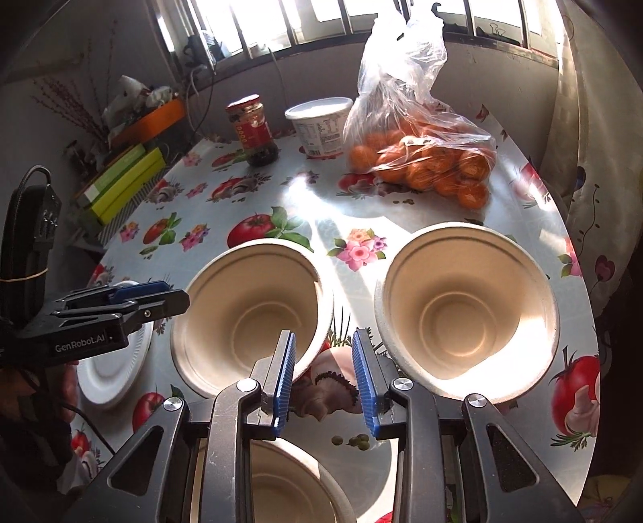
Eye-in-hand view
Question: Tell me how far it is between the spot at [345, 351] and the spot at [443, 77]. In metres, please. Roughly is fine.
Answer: approx. 0.57 m

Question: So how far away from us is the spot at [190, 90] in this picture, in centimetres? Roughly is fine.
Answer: approx. 55 cm

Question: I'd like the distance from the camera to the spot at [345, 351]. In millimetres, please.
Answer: approx. 184 mm

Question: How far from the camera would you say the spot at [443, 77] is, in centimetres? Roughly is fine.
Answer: approx. 36 cm

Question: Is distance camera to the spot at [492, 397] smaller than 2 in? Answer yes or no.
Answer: no

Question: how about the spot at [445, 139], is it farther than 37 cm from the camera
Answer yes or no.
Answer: no

